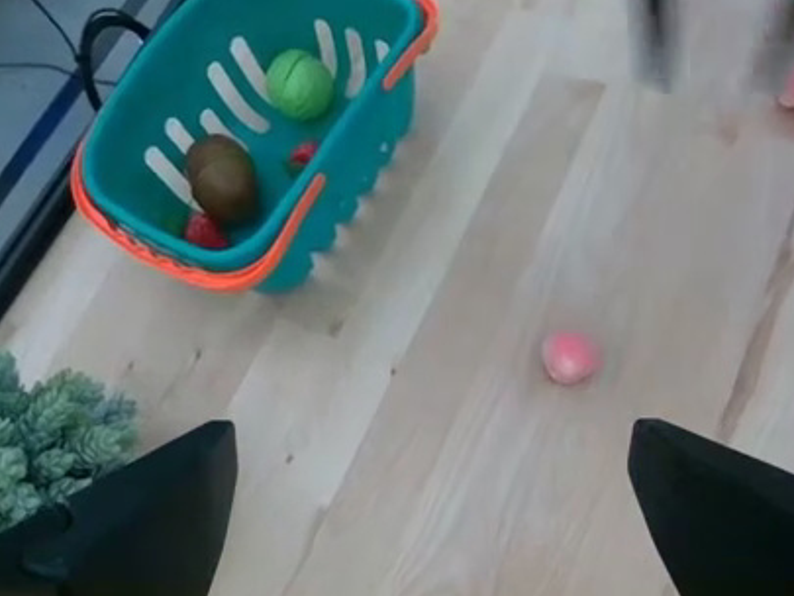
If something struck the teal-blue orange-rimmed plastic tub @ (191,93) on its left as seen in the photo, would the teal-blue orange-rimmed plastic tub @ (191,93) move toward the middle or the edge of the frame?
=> the middle
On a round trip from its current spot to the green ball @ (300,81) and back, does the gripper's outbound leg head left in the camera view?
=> yes
